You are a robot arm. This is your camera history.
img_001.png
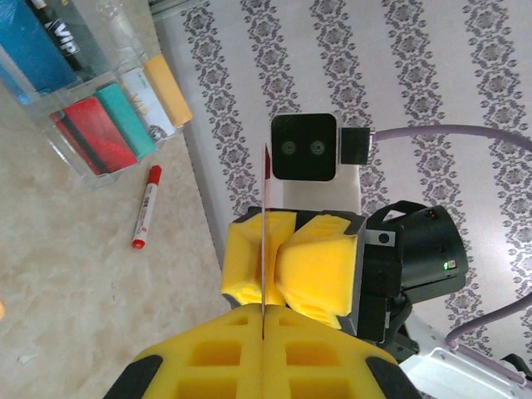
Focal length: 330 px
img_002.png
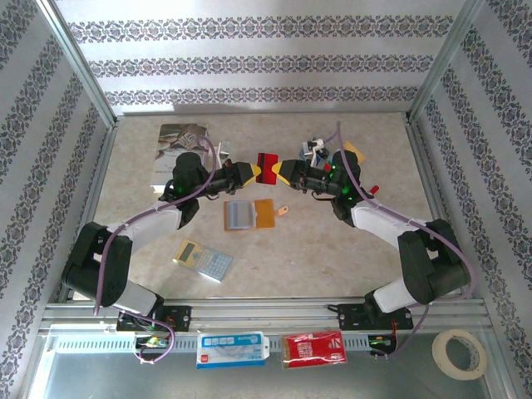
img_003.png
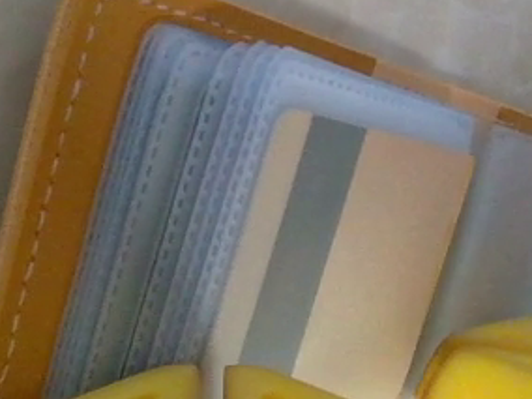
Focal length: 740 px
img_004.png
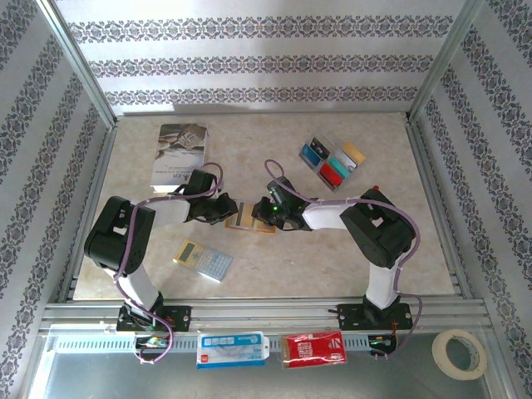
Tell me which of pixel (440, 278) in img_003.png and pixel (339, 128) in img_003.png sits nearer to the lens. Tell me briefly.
Closer: pixel (339, 128) in img_003.png

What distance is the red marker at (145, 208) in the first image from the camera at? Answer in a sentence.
I'd estimate 45.6 cm.

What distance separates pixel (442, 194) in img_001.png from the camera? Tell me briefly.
Somewhere near 62.8 cm.

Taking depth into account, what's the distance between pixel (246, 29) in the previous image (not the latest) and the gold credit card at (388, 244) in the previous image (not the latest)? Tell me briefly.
roughly 4.0 cm

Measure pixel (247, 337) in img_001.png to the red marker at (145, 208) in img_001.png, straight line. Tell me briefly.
Somewhere around 41.6 cm.

